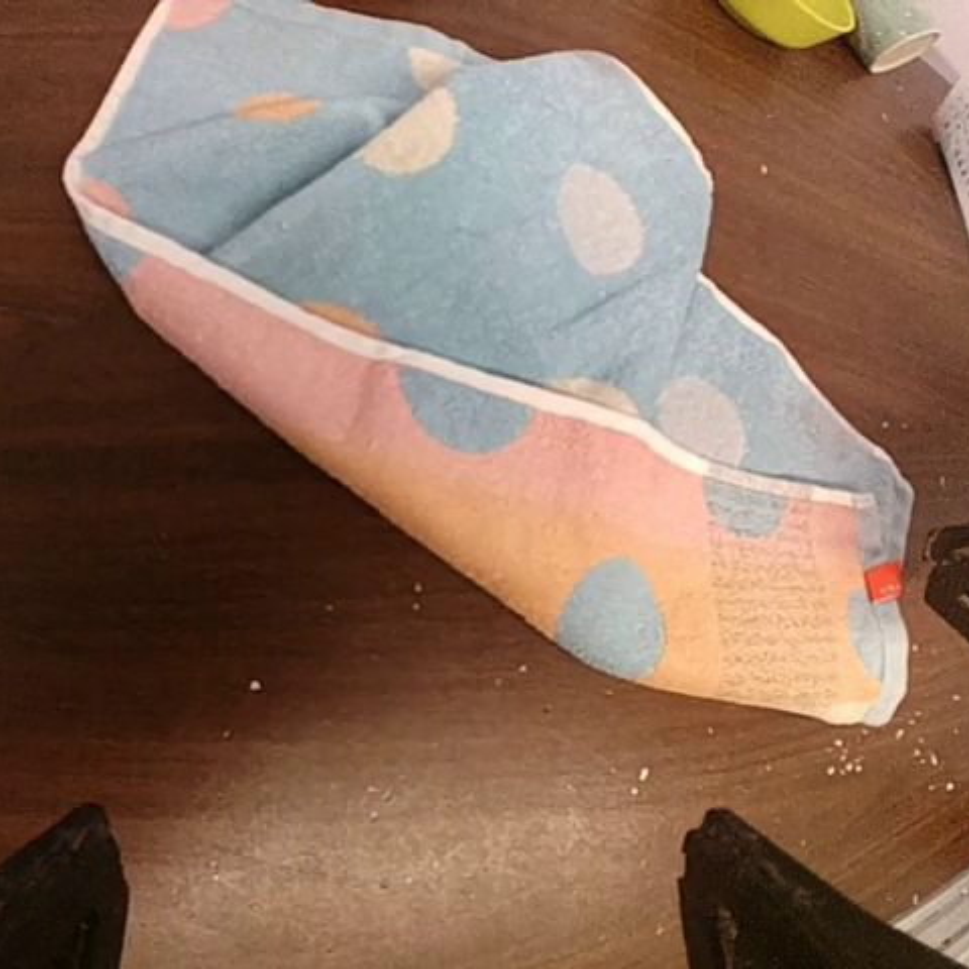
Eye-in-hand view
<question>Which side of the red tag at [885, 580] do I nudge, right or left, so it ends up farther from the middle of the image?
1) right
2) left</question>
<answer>2) left</answer>
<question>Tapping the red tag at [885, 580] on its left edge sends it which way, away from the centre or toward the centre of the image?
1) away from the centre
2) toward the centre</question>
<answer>1) away from the centre</answer>
